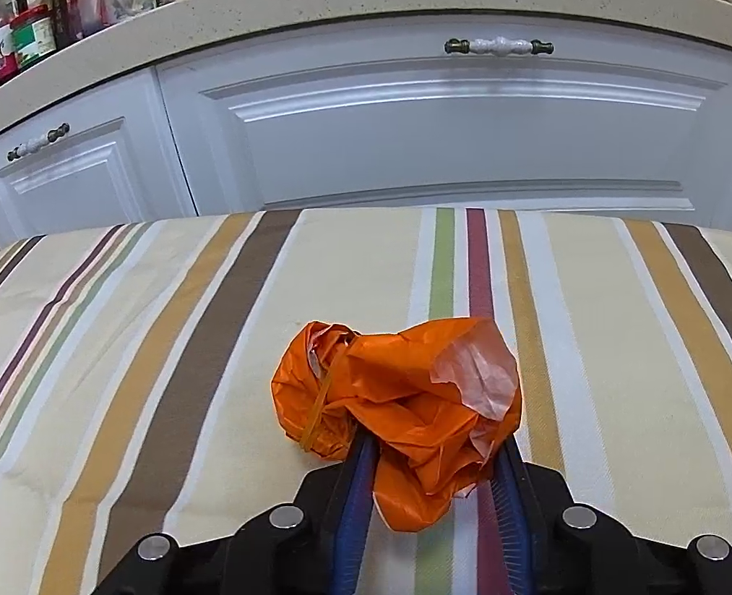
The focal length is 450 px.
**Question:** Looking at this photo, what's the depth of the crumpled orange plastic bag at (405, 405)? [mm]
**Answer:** 106 millimeters

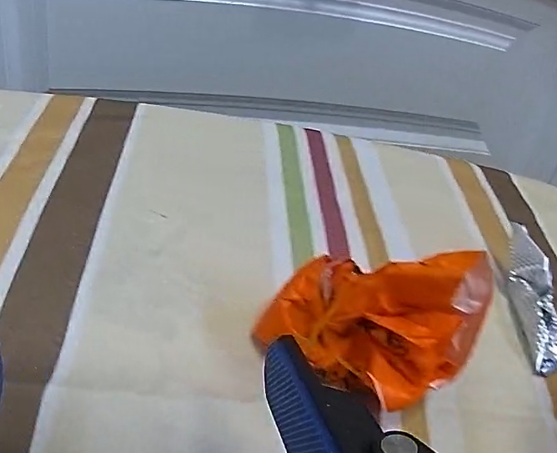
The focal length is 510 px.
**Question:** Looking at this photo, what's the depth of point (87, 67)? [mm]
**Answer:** 525 millimeters

